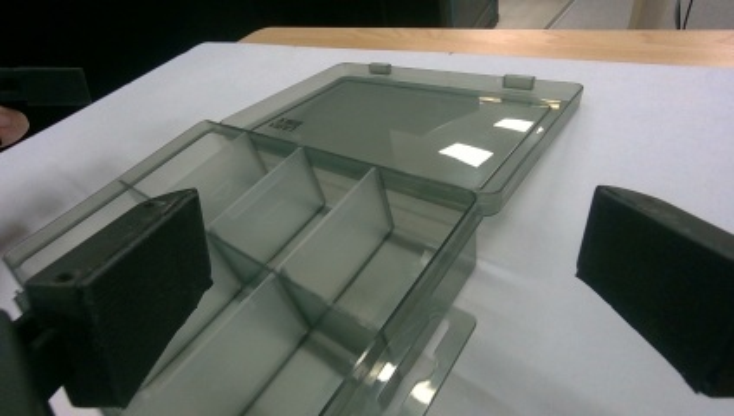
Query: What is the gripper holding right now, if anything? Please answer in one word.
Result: Nothing
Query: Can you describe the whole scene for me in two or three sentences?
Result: A translucent grey plastic case with divided compartments lies open on a white surface, and its compartments look empty. Two dark gripper fingers reach in from the left and right sides of the view. A strip of light wood is visible beyond the white surface, with a dark area behind it.
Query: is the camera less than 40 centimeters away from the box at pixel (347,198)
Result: Yep.
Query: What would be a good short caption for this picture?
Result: Open divided plastic case on a table
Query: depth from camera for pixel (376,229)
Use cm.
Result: 18 centimeters.
